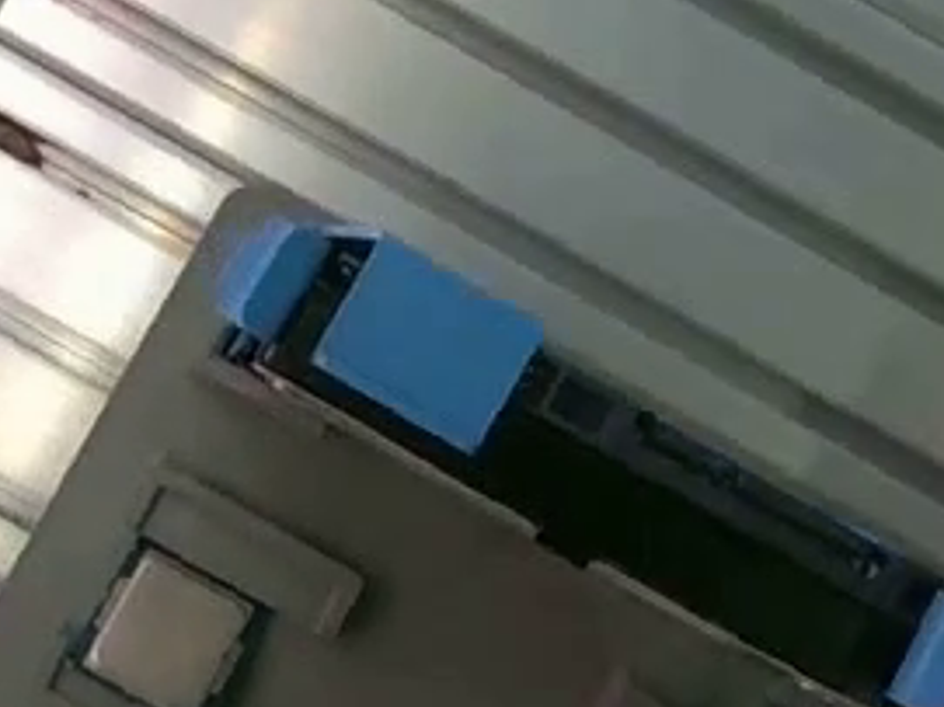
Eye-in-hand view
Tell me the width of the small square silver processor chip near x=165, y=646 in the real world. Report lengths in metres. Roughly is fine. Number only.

0.03

